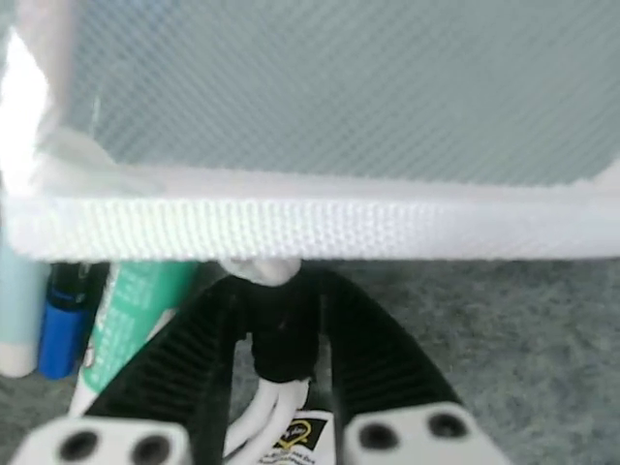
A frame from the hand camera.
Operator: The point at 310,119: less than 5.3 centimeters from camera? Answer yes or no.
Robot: No
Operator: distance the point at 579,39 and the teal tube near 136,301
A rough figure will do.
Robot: 12 centimeters
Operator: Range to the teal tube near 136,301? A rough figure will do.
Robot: 11 centimeters
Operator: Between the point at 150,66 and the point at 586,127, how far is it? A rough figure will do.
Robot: 10 centimeters
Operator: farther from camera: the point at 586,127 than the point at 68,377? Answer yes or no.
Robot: No
